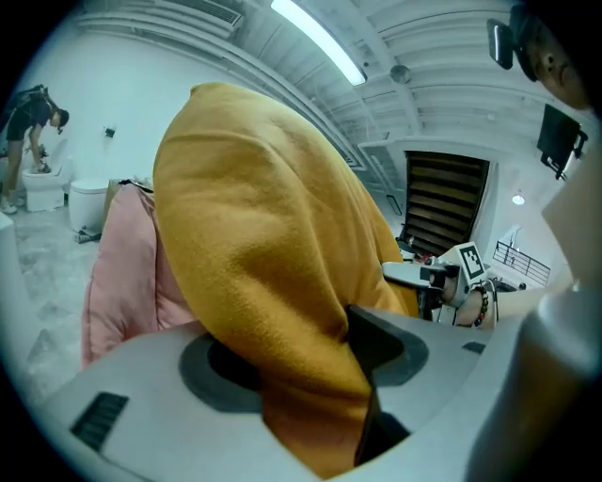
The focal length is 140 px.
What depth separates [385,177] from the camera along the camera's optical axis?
2794 millimetres

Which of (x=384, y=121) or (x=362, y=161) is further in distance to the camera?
(x=362, y=161)

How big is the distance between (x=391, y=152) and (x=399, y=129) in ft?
1.318

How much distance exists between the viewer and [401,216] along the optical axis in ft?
13.703

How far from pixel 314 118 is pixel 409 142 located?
1.476m

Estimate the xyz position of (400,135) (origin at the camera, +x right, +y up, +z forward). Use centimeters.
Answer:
(153.6, 165.9, 170.7)

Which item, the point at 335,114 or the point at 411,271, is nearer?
the point at 411,271

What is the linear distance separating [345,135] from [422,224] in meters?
2.391

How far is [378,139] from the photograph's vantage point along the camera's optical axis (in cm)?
200.3

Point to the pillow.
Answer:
(274, 281)

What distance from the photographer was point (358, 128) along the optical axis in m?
2.025

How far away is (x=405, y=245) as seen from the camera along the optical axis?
2.071m

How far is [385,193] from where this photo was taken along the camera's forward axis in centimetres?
358.1

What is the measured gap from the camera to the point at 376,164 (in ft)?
8.213

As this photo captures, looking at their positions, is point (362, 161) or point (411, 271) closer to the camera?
point (411, 271)

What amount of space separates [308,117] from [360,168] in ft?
4.954

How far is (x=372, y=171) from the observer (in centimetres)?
304.8

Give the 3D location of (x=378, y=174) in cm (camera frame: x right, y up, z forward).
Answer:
(166.6, 143.7, 280.7)
